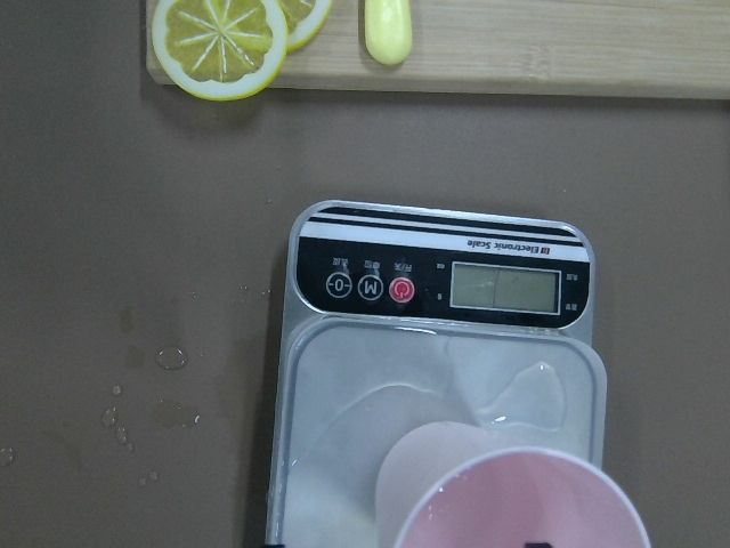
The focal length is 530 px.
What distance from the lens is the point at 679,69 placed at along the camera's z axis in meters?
0.274

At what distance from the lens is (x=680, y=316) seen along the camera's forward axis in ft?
0.940

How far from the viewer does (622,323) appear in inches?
11.10

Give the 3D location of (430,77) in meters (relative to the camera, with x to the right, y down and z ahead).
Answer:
(0.031, -0.096, 0.256)

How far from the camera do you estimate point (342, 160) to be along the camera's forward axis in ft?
0.867

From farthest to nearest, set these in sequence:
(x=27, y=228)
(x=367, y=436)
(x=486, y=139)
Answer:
1. (x=486, y=139)
2. (x=27, y=228)
3. (x=367, y=436)

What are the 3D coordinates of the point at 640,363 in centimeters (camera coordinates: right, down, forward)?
(14.6, 4.6, 28.2)

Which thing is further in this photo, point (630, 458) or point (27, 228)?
point (630, 458)

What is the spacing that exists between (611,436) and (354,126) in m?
0.209

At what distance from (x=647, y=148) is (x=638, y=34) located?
0.193ft

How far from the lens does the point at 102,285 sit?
0.808 ft

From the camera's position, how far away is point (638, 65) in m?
0.271

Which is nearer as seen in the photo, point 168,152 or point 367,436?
point 367,436

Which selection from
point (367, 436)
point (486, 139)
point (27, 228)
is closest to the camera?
point (367, 436)

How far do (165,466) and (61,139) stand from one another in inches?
6.28

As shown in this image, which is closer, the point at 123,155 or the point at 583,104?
the point at 123,155

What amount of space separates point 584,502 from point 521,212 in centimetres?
15.0

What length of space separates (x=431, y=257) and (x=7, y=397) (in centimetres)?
20.3

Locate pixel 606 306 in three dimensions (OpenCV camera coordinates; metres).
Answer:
(0.127, 0.016, 0.281)

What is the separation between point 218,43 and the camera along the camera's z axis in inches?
9.25

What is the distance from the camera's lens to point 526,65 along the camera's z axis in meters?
0.262

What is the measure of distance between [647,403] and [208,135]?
26.5cm

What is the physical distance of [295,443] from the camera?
0.219 meters
